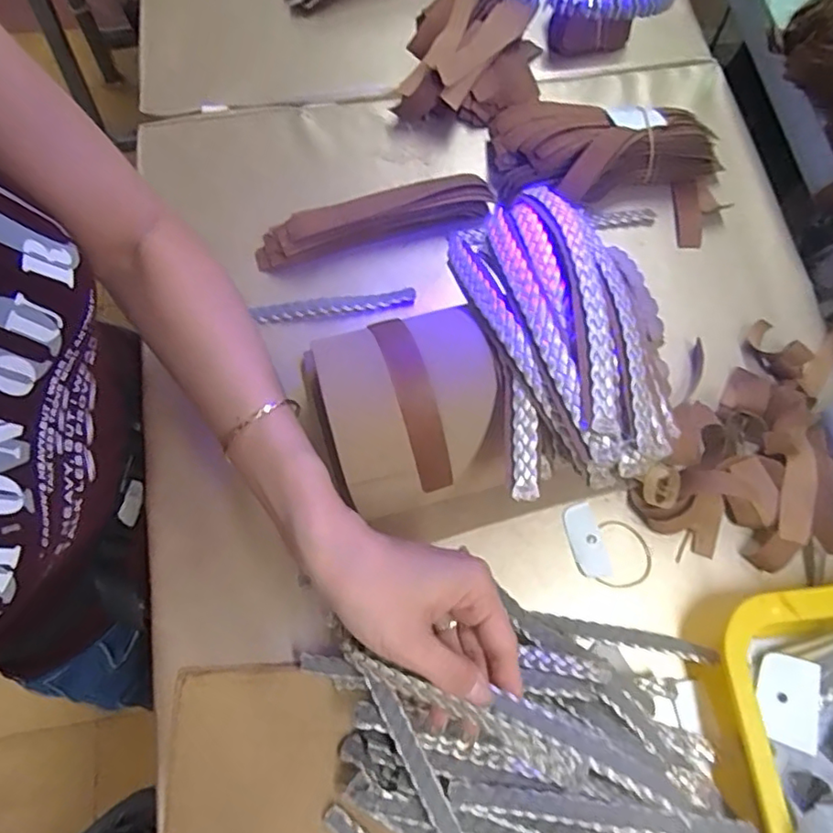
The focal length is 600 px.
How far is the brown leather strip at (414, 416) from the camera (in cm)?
35.2
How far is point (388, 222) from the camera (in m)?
0.461
